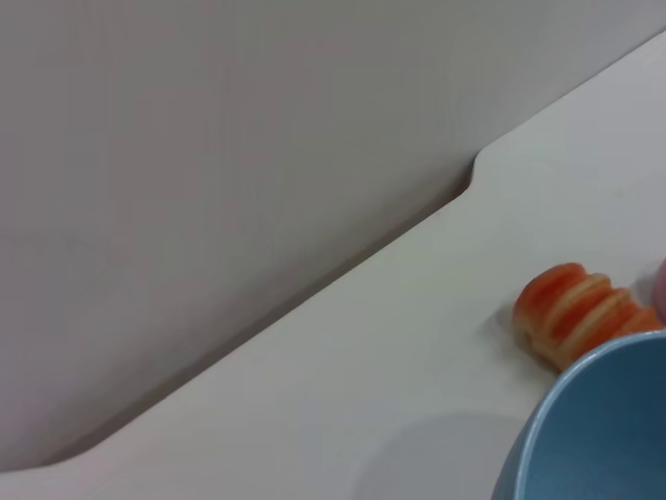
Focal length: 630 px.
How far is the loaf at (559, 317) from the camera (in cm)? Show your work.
Actual size ≈ 5.9 cm
Endpoints: (521, 334), (626, 289)
Apparent size = √((626 - 521)² + (334 - 289)²) = 114 px
Depth = focal length · actual size / apparent size = 630 · 5.9 / 114 = 32.6 cm
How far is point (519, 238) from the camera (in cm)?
42.6
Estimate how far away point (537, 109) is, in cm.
53.0
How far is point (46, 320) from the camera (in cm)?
28.2
